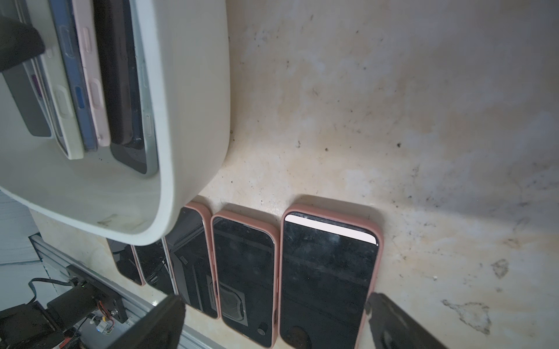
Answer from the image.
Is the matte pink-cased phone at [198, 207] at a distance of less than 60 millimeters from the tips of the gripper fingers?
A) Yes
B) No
B

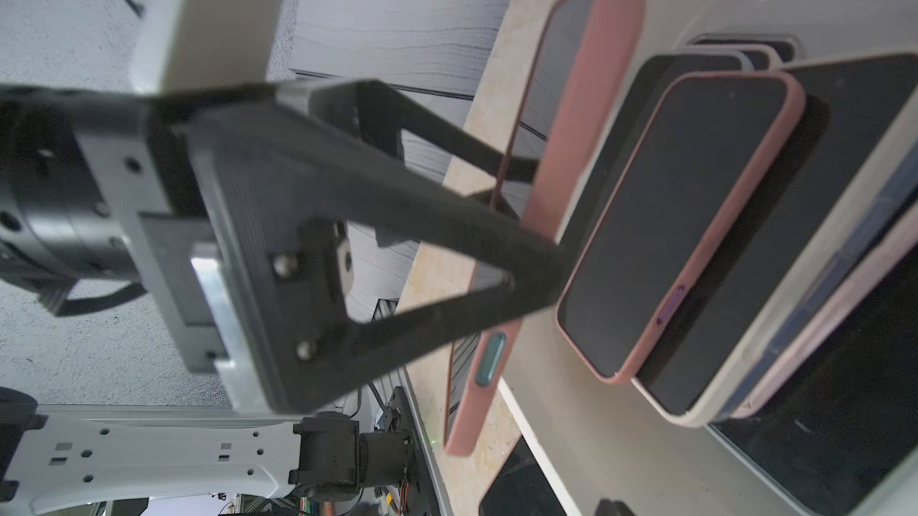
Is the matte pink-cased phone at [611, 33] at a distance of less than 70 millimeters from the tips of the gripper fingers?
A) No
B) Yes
A

